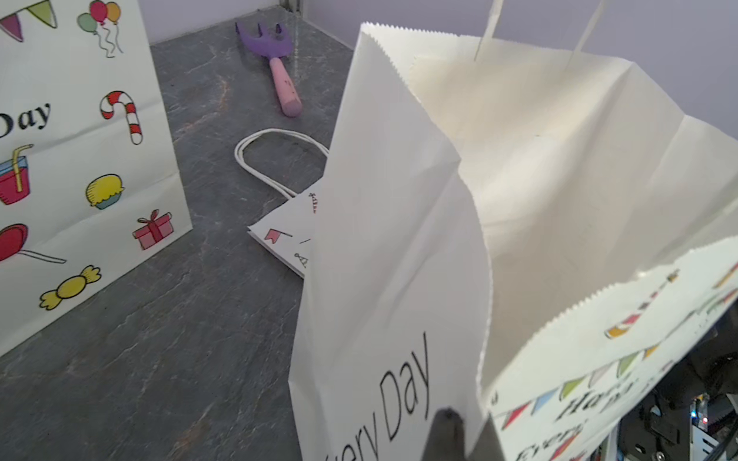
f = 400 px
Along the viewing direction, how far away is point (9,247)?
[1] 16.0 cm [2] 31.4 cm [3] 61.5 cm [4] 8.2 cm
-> [2] 31.4 cm
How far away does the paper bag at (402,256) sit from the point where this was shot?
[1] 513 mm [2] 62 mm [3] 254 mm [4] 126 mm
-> [4] 126 mm
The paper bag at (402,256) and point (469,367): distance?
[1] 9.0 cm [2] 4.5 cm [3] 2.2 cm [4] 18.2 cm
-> [2] 4.5 cm
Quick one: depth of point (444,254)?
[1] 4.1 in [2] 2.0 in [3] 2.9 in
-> [1] 4.1 in
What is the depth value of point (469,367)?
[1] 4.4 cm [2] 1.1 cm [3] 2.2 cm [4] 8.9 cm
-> [4] 8.9 cm
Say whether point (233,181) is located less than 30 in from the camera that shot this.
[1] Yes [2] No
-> [1] Yes
